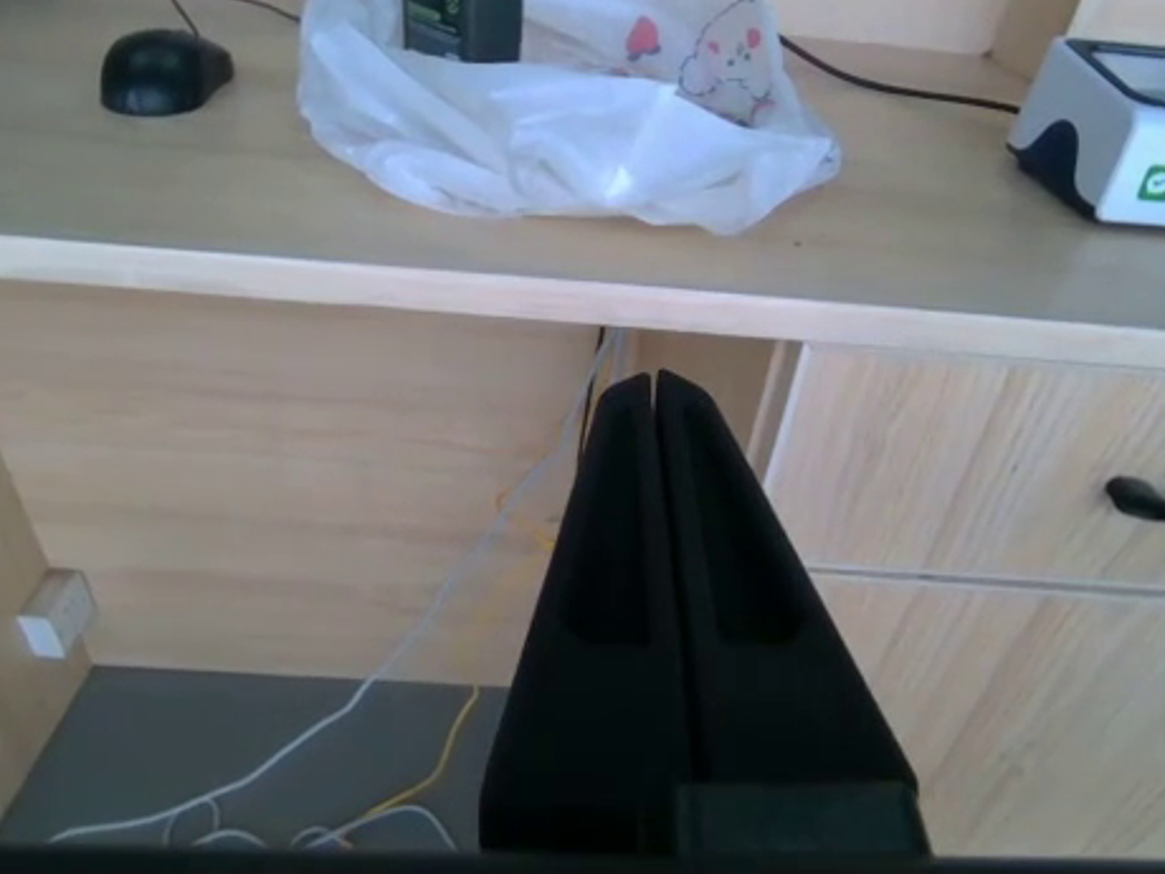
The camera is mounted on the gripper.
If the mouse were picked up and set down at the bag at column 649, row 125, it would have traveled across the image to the right.
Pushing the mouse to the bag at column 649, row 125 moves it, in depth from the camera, closer
